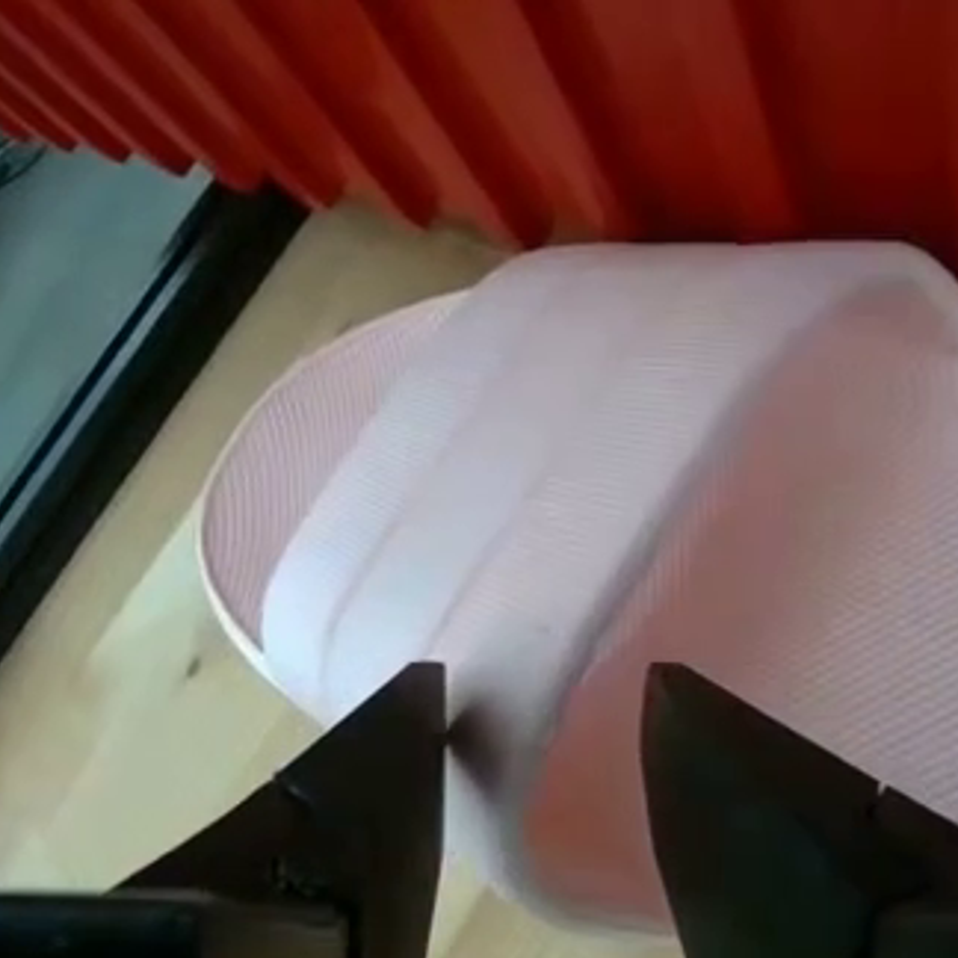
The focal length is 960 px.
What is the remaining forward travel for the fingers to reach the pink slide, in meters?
0.011 m
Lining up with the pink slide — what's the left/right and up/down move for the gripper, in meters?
right by 0.018 m, up by 0.027 m
